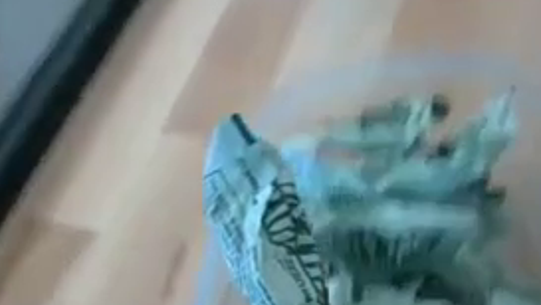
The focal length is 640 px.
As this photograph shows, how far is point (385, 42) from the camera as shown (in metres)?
0.28

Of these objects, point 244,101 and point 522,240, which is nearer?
point 522,240

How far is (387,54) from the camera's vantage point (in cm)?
27.5

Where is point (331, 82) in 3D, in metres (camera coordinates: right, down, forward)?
(0.025, -0.028, 0.273)

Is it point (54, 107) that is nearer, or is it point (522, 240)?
point (522, 240)

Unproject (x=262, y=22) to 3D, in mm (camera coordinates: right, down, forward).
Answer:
(-4, -60, 312)

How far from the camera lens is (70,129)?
0.30 m

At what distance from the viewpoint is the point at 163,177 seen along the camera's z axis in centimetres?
26.5

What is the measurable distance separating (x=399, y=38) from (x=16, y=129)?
0.17 m

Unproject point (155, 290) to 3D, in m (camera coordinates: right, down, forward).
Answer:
(-0.042, 0.050, 0.230)

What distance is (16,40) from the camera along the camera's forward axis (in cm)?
201.3

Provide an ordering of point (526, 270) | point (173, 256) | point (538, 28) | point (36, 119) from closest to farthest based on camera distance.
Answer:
point (526, 270)
point (173, 256)
point (538, 28)
point (36, 119)

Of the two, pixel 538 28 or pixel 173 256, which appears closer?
pixel 173 256

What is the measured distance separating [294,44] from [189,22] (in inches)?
2.46

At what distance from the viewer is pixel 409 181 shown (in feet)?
0.54

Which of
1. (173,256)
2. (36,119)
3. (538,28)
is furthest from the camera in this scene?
(36,119)

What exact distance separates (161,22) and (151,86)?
0.148 feet

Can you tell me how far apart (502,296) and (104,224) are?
15.9 centimetres

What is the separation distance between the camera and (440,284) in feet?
0.53

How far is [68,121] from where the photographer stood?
0.31 meters

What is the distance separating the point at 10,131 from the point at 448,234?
0.21 metres

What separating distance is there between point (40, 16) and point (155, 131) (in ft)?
6.38

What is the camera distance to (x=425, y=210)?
0.535 ft
